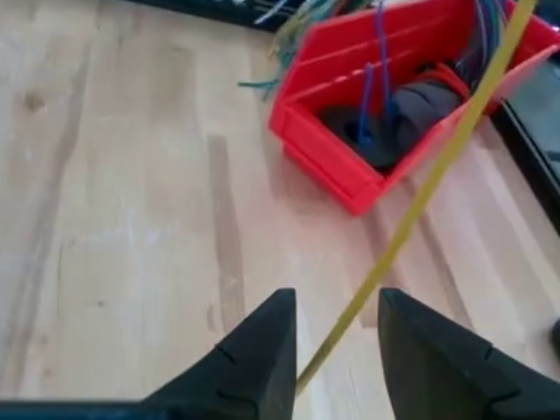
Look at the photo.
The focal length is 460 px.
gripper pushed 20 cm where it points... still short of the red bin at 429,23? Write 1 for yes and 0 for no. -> 1
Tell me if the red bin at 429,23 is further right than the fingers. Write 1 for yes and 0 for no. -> 1
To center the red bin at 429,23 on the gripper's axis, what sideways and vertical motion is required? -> right 11.3 cm / up 8.9 cm
